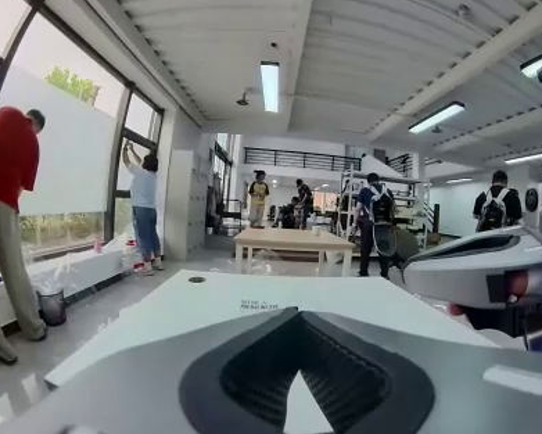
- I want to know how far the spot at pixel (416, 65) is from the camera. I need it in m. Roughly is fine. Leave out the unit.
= 1.81
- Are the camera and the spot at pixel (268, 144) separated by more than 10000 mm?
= no
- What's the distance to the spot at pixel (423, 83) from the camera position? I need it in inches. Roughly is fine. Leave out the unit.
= 83
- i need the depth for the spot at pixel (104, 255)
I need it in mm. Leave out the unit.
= 1980
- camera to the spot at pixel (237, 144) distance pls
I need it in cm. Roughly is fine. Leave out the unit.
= 512
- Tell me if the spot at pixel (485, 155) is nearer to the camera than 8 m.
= yes
